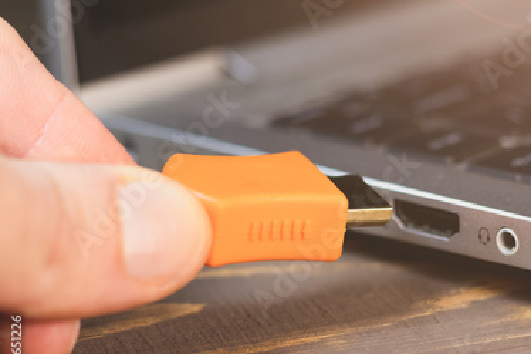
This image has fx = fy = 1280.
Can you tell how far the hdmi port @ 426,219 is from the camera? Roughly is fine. 25 centimeters
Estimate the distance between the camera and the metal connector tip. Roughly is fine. 23 centimeters
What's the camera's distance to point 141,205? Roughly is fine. 20 centimeters
